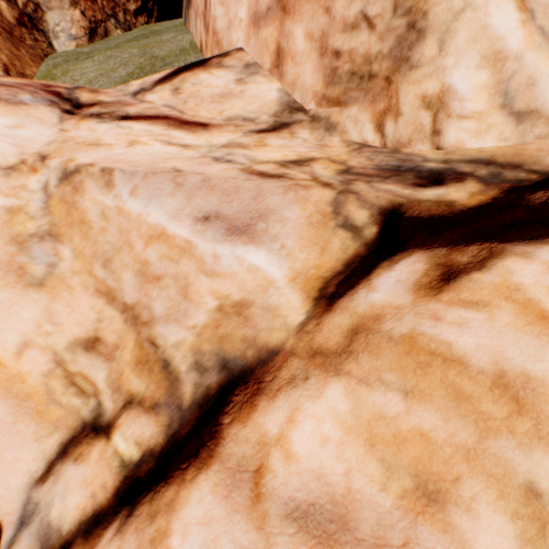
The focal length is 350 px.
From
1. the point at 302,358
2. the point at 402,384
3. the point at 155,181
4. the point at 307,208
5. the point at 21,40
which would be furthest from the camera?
the point at 21,40

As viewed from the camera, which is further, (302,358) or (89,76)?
(89,76)

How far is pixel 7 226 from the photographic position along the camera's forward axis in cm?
429

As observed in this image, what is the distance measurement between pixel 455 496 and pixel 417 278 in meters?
1.37

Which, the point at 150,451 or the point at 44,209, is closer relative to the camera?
the point at 150,451

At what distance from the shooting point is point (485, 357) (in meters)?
1.95

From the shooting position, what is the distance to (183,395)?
2.85m

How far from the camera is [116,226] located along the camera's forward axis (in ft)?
13.6

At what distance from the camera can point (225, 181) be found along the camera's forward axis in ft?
12.4

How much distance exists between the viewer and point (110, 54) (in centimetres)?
1012

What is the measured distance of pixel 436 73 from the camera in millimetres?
3606

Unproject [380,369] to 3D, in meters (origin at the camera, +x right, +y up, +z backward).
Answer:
(0.65, -0.57, -2.20)

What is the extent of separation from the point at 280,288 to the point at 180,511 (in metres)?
1.78

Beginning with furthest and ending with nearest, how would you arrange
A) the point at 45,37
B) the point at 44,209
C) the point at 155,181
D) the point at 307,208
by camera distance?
the point at 45,37 > the point at 44,209 > the point at 155,181 > the point at 307,208

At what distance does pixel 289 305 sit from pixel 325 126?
10.2ft

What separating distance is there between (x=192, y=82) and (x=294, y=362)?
19.6 ft

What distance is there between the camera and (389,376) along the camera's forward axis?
215 centimetres

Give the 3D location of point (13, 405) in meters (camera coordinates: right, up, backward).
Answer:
(-2.39, -1.19, -3.34)

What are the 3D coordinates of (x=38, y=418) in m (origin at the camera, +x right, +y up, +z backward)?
(-2.14, -1.30, -3.31)

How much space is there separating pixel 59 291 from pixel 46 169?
185 centimetres

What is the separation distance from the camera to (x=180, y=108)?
6015mm

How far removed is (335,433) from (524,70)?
378 centimetres
